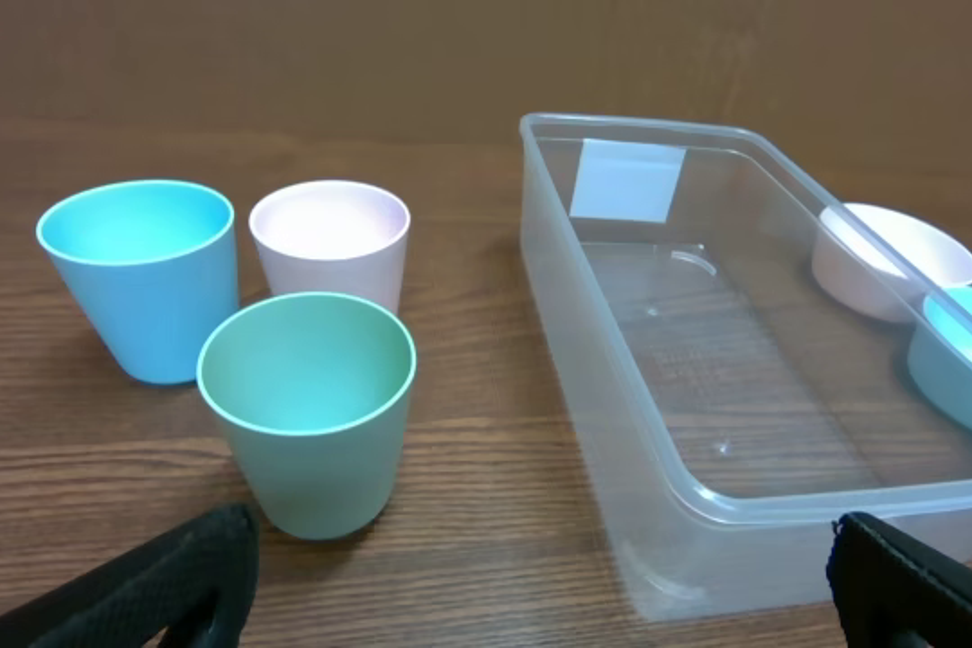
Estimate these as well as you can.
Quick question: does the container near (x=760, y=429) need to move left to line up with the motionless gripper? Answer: Yep
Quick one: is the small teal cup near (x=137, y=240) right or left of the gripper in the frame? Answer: Left
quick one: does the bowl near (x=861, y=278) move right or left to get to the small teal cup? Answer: Left
